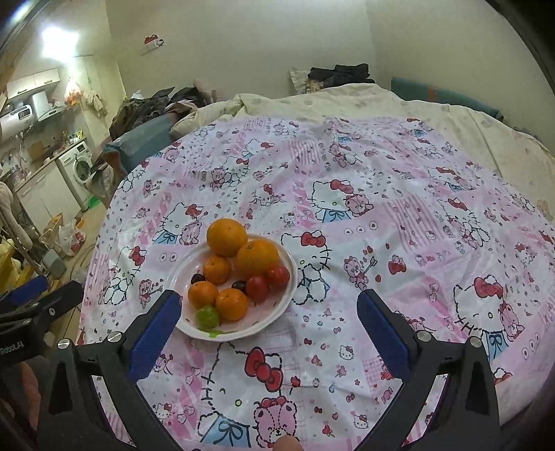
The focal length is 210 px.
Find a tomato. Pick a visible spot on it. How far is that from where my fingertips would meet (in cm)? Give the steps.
Where the fingertips would meet: pixel (270, 290), depth: about 12.9 cm
Tomato: pixel (257, 288), depth: about 26.9 cm
Forward = object depth - fingertip depth = 26.9 - 12.9 = 14.0 cm
Right of the fingertips: about -1.6 cm
Down from the fingertips: about 3.8 cm
Total distance = sqrt(forward^2 + right^2 + down^2) = sqrt(14.0^2 + (-1.6)^2 + 3.8^2) = 14.6 cm
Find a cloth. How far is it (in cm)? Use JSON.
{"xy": [342, 75], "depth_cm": 115.4}
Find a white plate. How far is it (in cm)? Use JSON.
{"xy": [259, 317], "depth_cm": 25.5}
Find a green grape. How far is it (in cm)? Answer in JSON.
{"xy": [207, 315], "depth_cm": 24.4}
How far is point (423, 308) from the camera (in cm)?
21.0
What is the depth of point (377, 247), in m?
0.289
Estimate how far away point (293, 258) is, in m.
0.320
